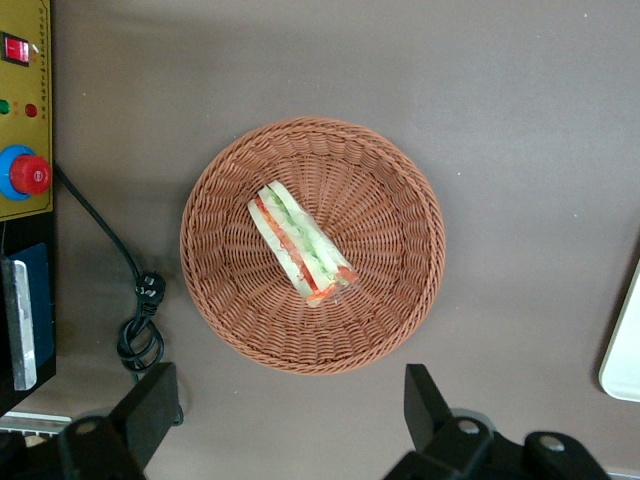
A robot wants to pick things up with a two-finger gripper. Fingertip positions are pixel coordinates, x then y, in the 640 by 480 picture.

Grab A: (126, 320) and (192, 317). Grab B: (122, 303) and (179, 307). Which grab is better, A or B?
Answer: B

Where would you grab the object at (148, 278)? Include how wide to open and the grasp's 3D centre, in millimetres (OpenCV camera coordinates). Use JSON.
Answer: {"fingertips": [[108, 328], [172, 323]], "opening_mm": 90, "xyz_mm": [-242, 108, 513]}

